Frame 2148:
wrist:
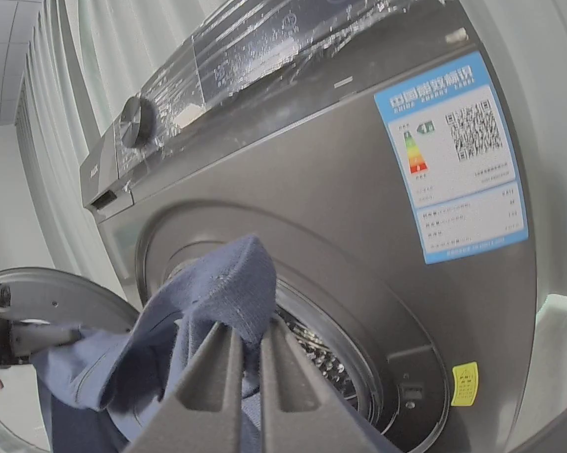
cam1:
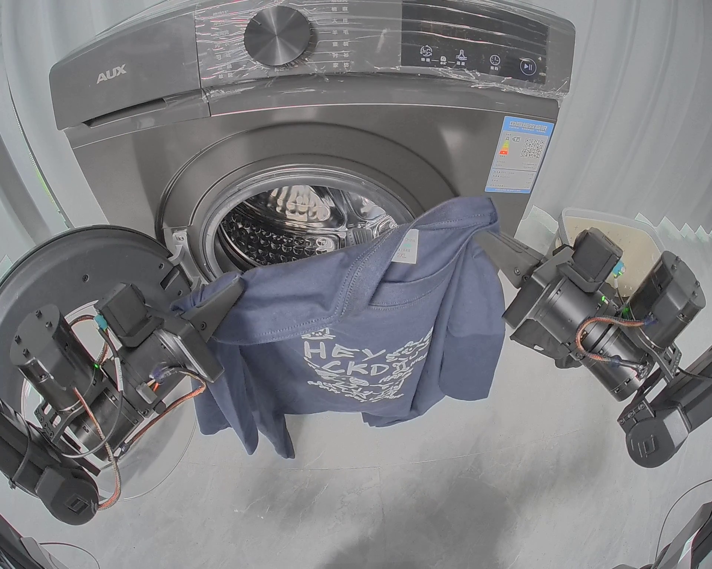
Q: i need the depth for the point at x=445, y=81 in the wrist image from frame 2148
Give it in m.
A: 0.115 m.
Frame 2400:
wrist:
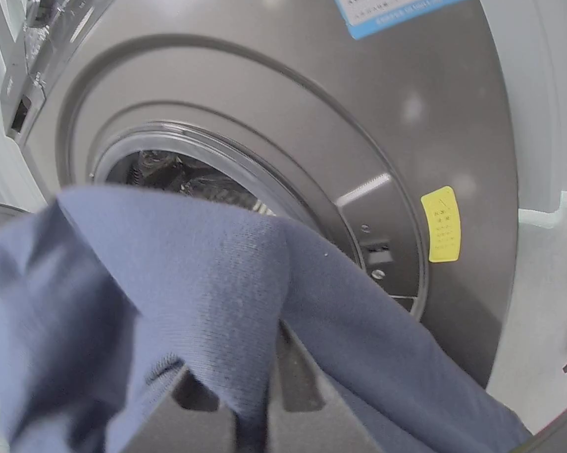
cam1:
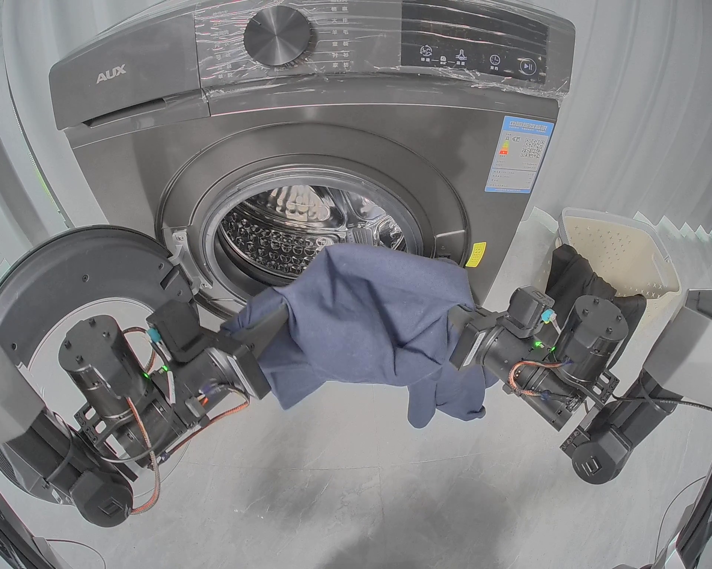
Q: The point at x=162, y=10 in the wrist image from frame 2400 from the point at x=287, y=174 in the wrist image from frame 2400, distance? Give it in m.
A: 0.143 m.
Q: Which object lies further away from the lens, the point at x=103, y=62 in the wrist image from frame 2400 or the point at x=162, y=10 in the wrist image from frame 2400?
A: The point at x=103, y=62 in the wrist image from frame 2400.
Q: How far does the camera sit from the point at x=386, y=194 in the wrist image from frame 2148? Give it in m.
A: 0.156 m.
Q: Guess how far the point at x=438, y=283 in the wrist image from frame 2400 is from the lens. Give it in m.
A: 0.179 m.
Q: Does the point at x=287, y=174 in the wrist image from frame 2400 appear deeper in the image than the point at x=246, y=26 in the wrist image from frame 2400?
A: Yes.
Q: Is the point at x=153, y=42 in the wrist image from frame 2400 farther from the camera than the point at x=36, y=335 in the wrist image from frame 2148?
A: No.
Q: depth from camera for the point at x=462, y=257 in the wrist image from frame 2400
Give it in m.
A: 0.161 m.
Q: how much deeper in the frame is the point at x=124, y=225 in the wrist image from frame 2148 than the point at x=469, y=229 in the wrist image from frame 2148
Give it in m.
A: 0.205 m.
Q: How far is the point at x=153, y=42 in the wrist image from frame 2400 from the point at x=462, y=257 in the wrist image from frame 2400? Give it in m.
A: 0.260 m.
